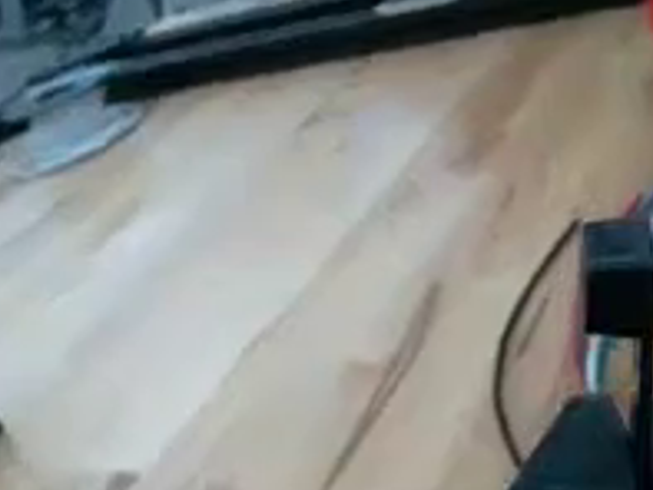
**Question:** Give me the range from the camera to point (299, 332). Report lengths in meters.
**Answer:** 0.366

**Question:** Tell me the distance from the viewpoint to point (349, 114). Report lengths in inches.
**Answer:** 21.1

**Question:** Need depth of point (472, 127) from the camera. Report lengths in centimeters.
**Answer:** 45.9

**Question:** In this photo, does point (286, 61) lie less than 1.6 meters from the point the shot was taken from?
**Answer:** Yep

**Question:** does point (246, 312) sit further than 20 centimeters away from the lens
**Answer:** Yep

